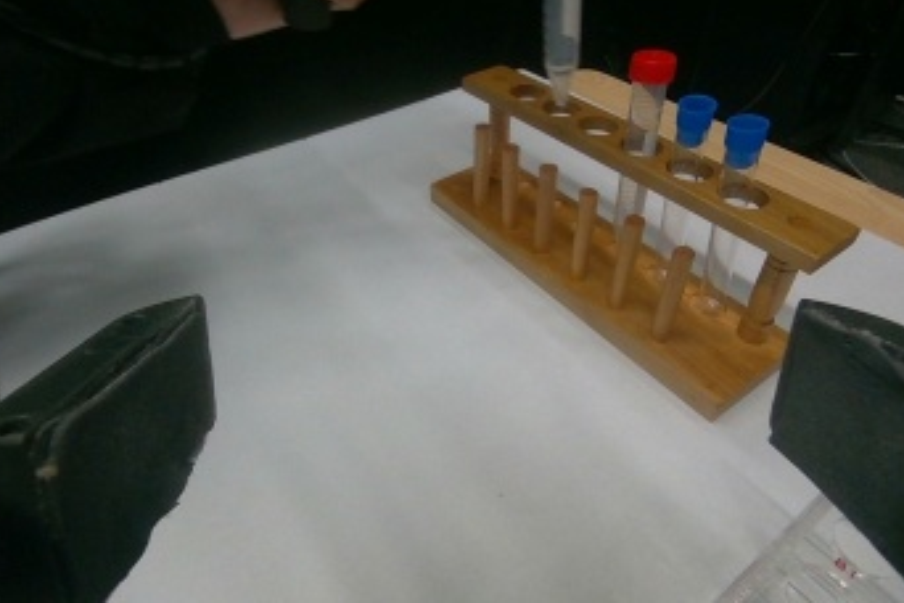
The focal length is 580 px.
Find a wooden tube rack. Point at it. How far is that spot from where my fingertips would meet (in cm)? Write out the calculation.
Where the fingertips would meet: pixel (478, 318), depth ≈ 11.2 cm
Wooden tube rack: pixel (707, 353), depth ≈ 28.8 cm
Ahead = object depth − fingertip depth = 28.8 − 11.2 = 17.6 cm
Right of the fingertips ≈ 12.9 cm
Down from the fingertips ≈ 2.8 cm
Straight-line distance = √(ahead² + right² + down²) = √(17.6² + 12.9² + 2.8²) = 22.0 cm
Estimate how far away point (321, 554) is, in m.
0.236
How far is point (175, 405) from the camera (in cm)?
7.6
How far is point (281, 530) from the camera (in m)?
0.244
